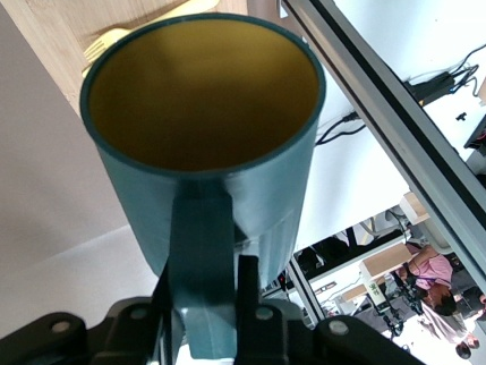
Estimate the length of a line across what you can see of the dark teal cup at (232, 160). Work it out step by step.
Real span ≈ 11.6 cm
Edges: (169, 20), (281, 270)
Span in the image = √((281 − 169)² + (270 − 20)²) = 274 px
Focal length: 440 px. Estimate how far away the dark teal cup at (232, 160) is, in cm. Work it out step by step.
Distance from the camera = focal length × real span / span in the image = 440 × 11.6 / 274 = 18.6 cm
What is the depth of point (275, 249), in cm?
17.4
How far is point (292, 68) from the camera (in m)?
0.17
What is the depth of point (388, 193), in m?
1.47
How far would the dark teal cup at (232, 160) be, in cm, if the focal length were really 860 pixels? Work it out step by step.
Distance from the camera = focal length × real span / span in the image = 860 × 11.6 / 274 = 36.4 cm
